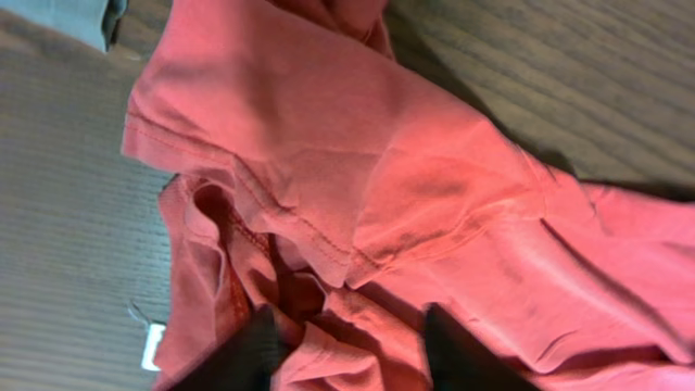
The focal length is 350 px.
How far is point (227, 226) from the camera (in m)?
0.161
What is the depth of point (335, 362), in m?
0.186
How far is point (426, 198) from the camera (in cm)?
17.3
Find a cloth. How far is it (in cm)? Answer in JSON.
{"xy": [358, 206], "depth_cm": 16.2}
